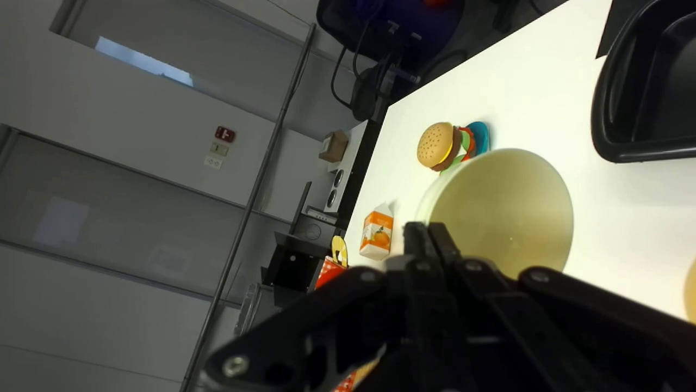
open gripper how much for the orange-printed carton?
5.2 centimetres.
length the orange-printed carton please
9.8 centimetres.
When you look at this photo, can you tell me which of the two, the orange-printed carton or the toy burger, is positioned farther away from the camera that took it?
The orange-printed carton.
